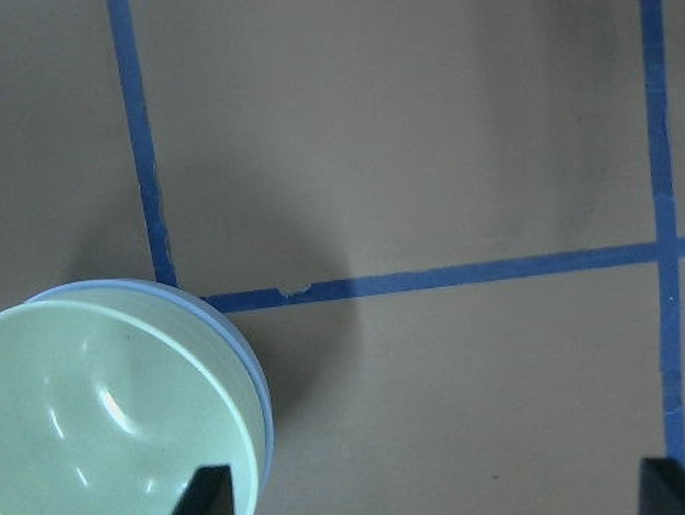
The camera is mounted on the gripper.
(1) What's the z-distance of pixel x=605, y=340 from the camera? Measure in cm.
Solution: 32.2 cm.
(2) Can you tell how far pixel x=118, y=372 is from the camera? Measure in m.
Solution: 0.335 m.
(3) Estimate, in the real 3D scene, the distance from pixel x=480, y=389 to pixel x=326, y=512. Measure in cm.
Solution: 10.4 cm.
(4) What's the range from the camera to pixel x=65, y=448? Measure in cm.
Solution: 33.0 cm.
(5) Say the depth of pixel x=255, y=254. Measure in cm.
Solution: 32.7 cm.
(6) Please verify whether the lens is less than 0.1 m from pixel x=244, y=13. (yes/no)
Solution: No.
